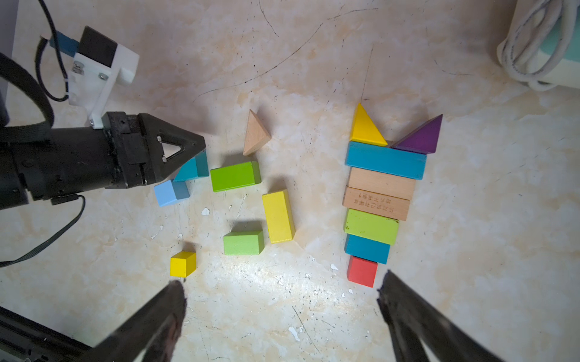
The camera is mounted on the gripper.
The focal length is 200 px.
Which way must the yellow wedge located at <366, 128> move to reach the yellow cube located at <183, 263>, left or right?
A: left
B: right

A

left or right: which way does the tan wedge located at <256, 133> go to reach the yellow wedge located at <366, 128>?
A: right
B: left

A

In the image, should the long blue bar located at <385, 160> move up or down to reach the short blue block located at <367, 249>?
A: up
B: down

B

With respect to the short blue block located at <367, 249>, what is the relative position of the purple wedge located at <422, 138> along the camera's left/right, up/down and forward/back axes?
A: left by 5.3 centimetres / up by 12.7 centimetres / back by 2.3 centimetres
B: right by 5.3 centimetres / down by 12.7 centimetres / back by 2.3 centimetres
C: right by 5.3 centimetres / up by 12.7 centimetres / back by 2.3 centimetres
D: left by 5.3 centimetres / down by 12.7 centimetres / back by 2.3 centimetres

C

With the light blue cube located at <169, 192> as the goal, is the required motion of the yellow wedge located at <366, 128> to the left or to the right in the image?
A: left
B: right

A

